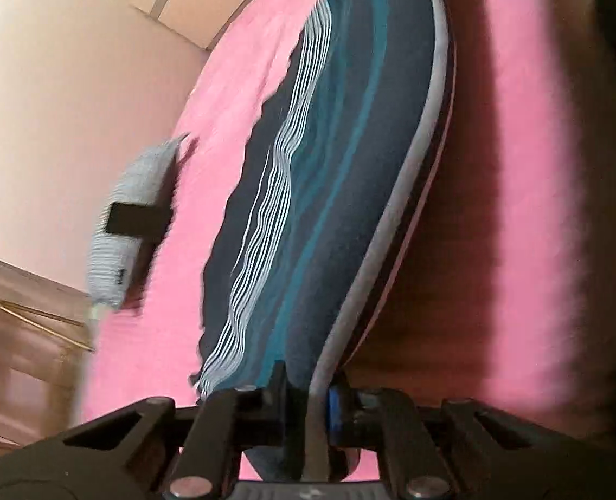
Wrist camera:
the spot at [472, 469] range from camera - 6.7 cm
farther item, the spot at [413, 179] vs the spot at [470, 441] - the spot at [413, 179]
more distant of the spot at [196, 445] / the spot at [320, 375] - the spot at [320, 375]
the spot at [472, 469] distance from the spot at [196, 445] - 5.6 cm
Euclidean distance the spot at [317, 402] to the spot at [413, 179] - 7.7 cm
